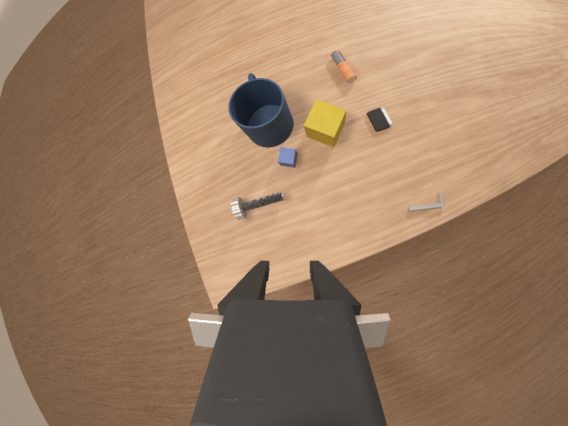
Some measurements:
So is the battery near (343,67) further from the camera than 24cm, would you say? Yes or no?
yes
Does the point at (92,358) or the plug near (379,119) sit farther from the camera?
Farther: the point at (92,358)
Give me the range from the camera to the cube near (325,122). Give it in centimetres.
It's 38.7cm away.
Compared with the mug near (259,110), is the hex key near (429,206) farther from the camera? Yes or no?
no
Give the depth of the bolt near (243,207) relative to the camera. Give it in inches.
About 16.9in from the camera.
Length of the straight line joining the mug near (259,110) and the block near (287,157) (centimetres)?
Estimated: 12.1cm.
